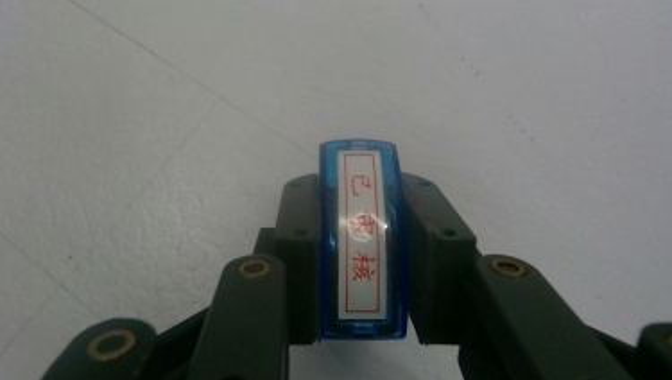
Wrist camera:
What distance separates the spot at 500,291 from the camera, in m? I'd estimate 0.066 m.
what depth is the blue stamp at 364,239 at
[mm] I'd estimate 90 mm.
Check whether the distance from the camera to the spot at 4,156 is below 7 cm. no
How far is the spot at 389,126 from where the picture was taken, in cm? It's about 15.6 cm away.
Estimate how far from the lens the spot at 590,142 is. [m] Maybe 0.157 m.
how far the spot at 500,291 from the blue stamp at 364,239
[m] Around 0.033 m, point to point.
